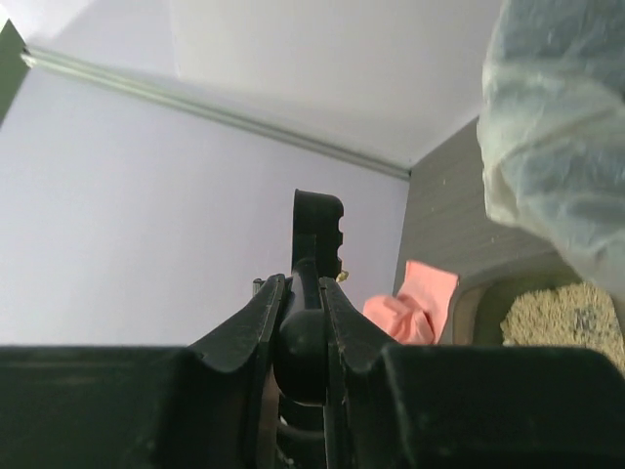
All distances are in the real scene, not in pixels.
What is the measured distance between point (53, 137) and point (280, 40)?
1.777 ft

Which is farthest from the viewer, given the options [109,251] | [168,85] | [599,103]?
[168,85]

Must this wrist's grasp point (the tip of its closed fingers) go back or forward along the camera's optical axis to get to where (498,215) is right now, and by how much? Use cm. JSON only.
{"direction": "forward", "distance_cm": 1.9}

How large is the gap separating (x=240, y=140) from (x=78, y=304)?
19.83 inches

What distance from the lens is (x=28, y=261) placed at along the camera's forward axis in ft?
2.518

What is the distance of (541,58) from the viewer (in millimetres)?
182

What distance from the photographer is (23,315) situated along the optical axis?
29.41 inches

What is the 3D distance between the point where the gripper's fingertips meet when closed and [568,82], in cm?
15.0

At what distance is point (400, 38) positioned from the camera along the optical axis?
1.987ft

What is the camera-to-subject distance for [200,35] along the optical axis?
2.311 feet

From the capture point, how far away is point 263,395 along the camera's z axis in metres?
0.070

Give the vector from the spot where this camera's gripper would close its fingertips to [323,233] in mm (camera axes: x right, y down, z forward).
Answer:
(11, -21, 50)

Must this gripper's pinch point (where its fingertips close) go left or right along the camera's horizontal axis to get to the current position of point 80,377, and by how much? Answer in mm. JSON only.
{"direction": "left", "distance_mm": 17}

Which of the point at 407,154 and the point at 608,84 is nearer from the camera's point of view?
the point at 608,84

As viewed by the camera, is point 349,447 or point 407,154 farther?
point 407,154

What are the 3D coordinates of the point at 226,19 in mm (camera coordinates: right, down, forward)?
(-139, -376, 651)

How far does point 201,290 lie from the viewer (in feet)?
2.755

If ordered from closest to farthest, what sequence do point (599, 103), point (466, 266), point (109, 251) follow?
point (599, 103)
point (466, 266)
point (109, 251)

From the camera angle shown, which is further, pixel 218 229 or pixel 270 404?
pixel 218 229

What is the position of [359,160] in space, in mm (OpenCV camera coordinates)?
(134, -199, 977)

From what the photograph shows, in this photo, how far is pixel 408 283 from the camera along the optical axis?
789mm

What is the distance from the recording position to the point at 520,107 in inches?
6.66

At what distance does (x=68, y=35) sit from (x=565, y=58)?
0.930m

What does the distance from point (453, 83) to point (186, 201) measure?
23.55 inches

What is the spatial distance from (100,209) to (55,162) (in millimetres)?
139

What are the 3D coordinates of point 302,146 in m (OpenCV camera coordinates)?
(-0.012, -0.230, 0.954)

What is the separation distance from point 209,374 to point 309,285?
9.4 cm
